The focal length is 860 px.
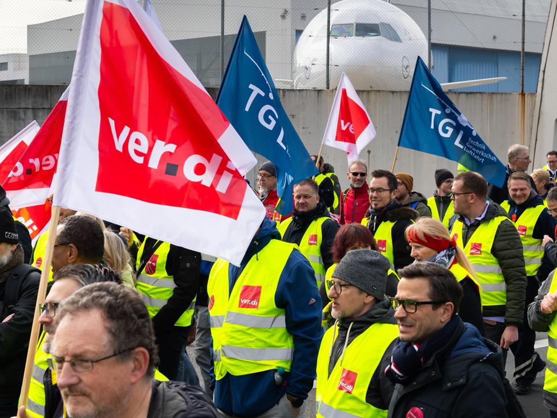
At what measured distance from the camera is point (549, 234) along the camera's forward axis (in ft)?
28.9

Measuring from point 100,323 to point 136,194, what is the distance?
155 cm

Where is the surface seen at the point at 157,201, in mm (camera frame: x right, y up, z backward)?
(-572, 37, -4094)

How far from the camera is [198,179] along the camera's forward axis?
13.9 ft

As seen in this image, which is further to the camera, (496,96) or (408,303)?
(496,96)

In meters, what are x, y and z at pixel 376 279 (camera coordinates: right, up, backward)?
(0.48, -0.35, -4.24)

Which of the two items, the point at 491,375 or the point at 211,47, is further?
the point at 211,47

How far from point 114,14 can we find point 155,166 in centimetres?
76

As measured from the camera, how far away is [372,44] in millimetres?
22556

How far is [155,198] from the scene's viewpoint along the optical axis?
161 inches

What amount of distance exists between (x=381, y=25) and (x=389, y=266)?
20129mm

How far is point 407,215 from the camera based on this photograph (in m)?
7.68

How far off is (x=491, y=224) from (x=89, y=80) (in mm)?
3919

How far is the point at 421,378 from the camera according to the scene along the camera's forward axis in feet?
11.4

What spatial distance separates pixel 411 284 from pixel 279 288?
4.88 feet

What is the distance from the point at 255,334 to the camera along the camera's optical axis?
5061 mm

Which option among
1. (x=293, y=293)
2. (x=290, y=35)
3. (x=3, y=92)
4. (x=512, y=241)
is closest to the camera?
(x=293, y=293)

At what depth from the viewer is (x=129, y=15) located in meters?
4.23

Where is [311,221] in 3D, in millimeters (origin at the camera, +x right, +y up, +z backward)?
(294, -112, -7686)

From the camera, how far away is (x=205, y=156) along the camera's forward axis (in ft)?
14.3

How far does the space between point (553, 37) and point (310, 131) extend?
264 inches

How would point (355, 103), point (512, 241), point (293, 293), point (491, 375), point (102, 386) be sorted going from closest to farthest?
point (102, 386) → point (491, 375) → point (293, 293) → point (512, 241) → point (355, 103)
